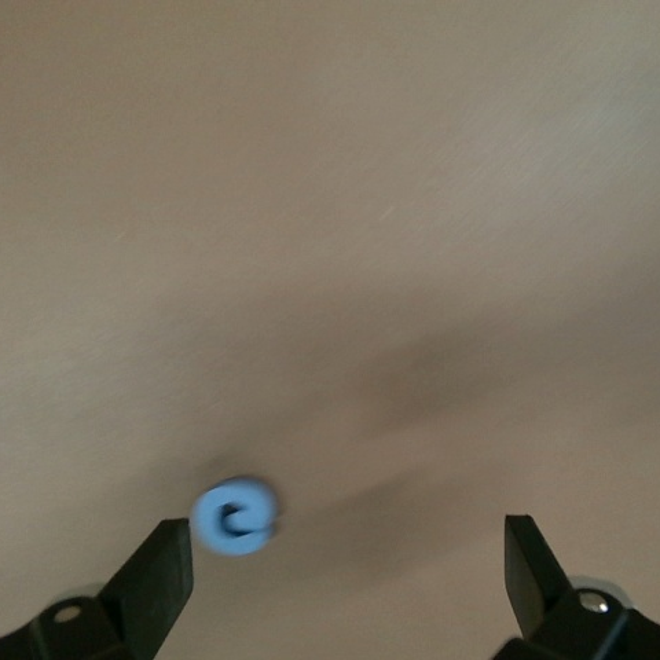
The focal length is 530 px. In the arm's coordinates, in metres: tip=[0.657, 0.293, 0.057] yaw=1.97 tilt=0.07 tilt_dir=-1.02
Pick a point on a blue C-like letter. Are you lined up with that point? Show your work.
Blue C-like letter: at (235, 516)
Spot straight below the gripper: (365, 458)
Offset right in the picture ~ -0.054 m
Offset up in the picture ~ -0.025 m
Picture right, in the arm's axes = (cos(yaw), sin(yaw)) = (cos(1.97), sin(1.97)) = (-0.389, 0.921)
Picture up, in the arm's axes = (-sin(yaw), cos(yaw)) = (-0.921, -0.389)
Move = offset right * picture right + offset up * picture up = -0.054 * (-0.389, 0.921) + (-0.025) * (-0.921, -0.389) = (0.044, -0.040) m
Target = tip + move = (0.657, 0.293) + (0.044, -0.040) = (0.701, 0.253) m
Distance to move = sqrt(0.044**2 + (-0.040)**2) = 0.059 m
Lined up (within 0.02 m)? 0.059 >= 0.02, so no
